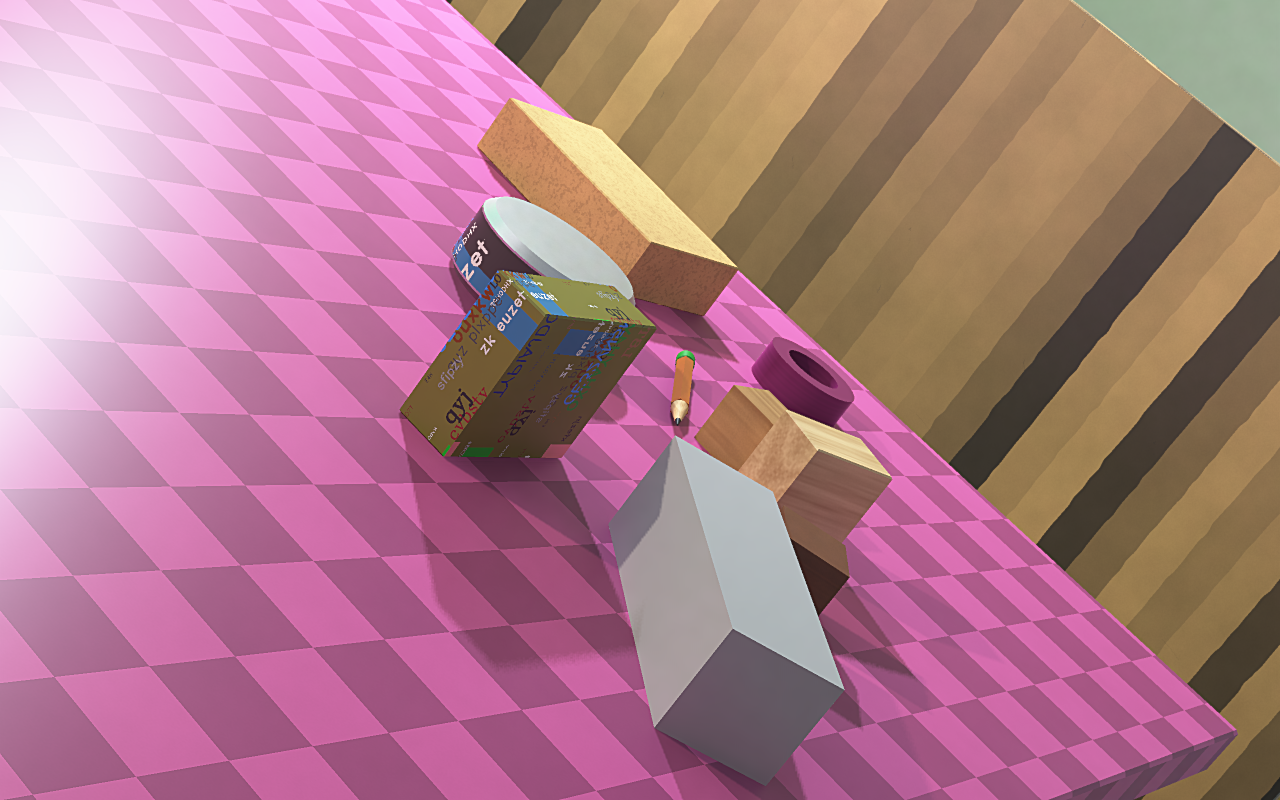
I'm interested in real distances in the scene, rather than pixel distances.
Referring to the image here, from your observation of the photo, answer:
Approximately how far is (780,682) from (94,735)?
28.0 cm

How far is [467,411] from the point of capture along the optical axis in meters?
0.890

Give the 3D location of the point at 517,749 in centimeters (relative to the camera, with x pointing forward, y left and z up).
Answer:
(74.0, 3.9, -11.0)

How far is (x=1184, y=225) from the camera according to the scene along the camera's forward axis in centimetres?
153.6

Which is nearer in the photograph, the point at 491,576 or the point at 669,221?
the point at 491,576

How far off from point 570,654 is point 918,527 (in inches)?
16.23

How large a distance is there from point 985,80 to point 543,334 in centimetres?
79.5

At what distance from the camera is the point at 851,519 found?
3.496 ft

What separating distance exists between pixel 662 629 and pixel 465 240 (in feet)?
0.955

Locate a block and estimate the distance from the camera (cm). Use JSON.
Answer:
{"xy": [818, 473], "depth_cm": 103.7}

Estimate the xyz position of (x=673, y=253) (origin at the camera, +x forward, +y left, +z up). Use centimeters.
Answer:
(121.6, -1.7, 7.6)

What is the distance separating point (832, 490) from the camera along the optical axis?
1.048 metres

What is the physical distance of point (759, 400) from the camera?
42.98 inches

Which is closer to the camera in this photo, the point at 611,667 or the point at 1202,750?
the point at 611,667

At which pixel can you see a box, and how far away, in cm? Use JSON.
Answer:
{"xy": [527, 367], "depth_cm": 89.3}

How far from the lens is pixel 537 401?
3.012ft

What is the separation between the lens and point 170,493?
73.9cm

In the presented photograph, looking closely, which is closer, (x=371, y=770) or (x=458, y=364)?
(x=371, y=770)

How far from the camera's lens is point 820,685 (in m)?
0.815
